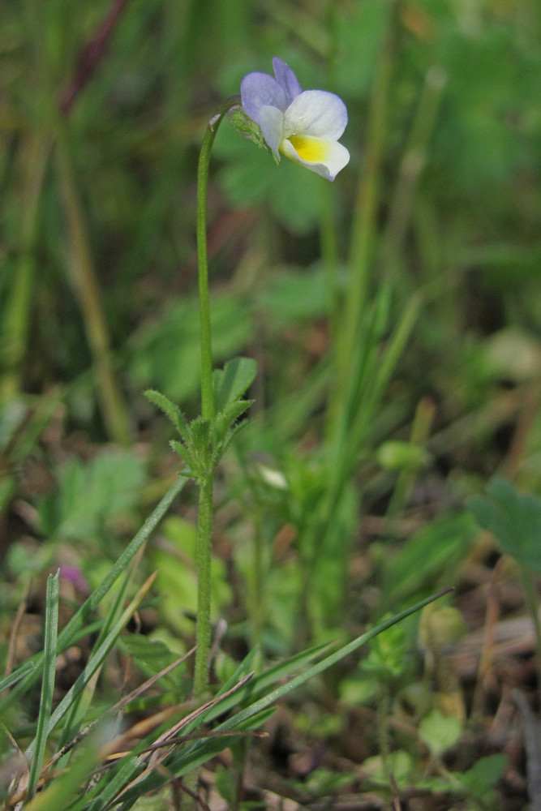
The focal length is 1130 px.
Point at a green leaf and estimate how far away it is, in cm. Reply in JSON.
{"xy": [91, 494], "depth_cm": 20.4}
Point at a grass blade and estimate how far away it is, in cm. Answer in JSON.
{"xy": [46, 680], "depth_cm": 14.3}
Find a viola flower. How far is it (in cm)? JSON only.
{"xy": [297, 119], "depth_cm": 14.2}
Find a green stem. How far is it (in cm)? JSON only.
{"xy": [206, 404], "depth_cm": 14.7}
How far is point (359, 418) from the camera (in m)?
0.193
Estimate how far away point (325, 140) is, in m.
0.145
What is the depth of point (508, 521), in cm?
17.5
